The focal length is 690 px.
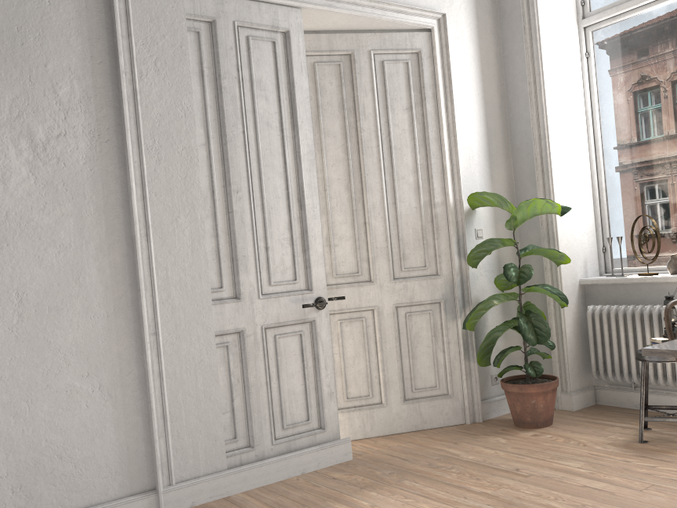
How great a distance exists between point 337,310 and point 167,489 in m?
1.66

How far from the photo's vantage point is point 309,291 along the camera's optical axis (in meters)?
4.25

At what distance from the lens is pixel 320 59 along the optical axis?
4805 mm

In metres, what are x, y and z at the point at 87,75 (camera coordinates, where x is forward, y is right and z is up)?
(3.55, -1.27, 0.90)

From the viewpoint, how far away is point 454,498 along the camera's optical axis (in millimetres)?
3445

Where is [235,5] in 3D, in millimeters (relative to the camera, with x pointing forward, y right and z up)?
(4081, -599, 1447)

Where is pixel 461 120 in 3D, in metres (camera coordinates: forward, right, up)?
(5.06, 0.89, 0.97)

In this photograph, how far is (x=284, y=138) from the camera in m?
4.23

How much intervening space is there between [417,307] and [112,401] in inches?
87.3

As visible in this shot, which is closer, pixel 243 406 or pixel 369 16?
pixel 243 406

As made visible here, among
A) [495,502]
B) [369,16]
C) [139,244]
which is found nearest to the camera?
[495,502]

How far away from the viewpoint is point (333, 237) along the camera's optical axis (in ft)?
15.7

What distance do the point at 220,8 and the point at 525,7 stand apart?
7.73ft

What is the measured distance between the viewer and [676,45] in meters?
4.76

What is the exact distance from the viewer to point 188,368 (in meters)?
3.75

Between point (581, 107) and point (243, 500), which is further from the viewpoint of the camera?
point (581, 107)

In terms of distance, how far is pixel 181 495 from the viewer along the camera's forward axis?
12.0 feet

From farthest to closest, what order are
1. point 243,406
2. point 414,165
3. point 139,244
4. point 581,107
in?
point 581,107
point 414,165
point 243,406
point 139,244

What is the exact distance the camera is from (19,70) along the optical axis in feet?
11.1

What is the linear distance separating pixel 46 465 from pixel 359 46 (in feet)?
10.7

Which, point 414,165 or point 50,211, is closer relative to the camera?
point 50,211

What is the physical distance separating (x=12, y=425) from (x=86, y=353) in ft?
1.49

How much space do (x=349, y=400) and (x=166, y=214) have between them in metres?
1.88
